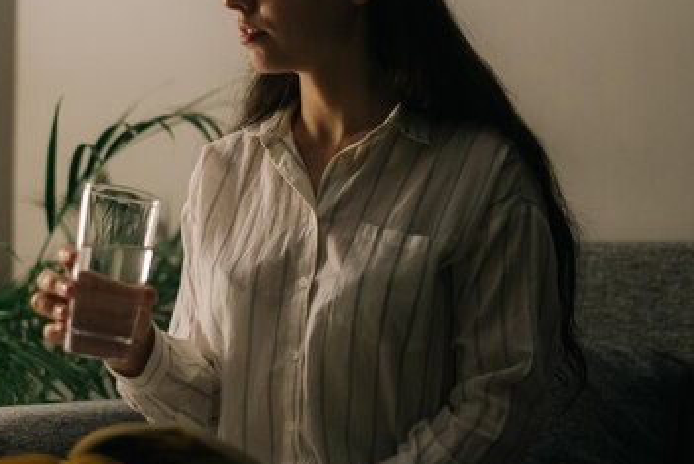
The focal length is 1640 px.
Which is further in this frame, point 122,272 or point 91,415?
point 91,415

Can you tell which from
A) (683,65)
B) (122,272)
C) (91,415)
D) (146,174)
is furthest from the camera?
(146,174)

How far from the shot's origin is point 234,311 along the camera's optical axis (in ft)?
5.51

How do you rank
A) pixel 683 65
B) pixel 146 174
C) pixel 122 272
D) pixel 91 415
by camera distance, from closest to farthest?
pixel 122 272 → pixel 91 415 → pixel 683 65 → pixel 146 174

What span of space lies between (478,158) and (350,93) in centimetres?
17

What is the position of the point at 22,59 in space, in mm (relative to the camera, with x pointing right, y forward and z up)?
(-639, 3235, 339)

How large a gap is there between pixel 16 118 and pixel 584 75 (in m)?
1.31

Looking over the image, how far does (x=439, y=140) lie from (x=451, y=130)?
0.07ft

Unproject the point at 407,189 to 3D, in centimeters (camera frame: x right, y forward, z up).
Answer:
(6, 167, 4)

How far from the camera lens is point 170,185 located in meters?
2.99

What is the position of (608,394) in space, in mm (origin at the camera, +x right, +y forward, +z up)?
(329, 2053, -204)

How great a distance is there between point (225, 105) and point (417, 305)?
1344 millimetres

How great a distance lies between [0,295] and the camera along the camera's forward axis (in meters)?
2.92

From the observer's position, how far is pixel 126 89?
10.1ft

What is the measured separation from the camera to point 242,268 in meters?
1.69

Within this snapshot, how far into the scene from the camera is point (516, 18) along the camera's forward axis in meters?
2.48

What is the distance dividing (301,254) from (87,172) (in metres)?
1.04

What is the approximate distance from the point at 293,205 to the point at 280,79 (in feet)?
0.62

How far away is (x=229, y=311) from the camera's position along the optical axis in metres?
1.69

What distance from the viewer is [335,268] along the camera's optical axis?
5.41ft

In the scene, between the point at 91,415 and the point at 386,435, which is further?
the point at 91,415

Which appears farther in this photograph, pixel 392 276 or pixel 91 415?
pixel 91 415

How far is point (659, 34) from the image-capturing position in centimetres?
234
